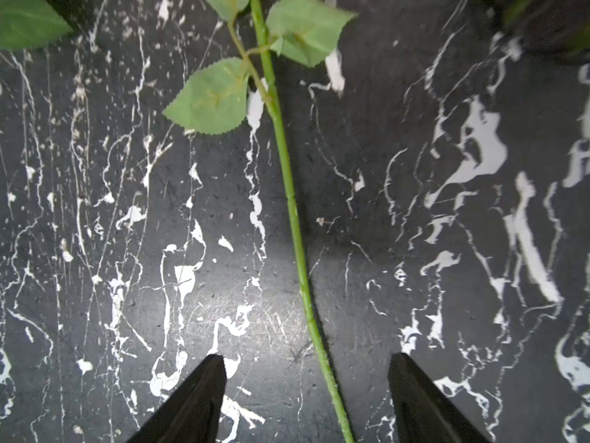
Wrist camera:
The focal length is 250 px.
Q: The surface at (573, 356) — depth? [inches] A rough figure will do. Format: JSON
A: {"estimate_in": 5}
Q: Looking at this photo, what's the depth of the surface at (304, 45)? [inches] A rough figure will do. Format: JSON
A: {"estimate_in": 5}
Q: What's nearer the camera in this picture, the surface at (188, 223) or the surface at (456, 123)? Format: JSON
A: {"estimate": "surface at (456, 123)"}
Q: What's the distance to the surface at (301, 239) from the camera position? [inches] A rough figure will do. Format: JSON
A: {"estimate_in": 6}
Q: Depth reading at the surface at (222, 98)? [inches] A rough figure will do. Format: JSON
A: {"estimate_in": 6}
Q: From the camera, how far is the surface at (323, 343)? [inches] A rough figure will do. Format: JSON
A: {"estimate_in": 6}
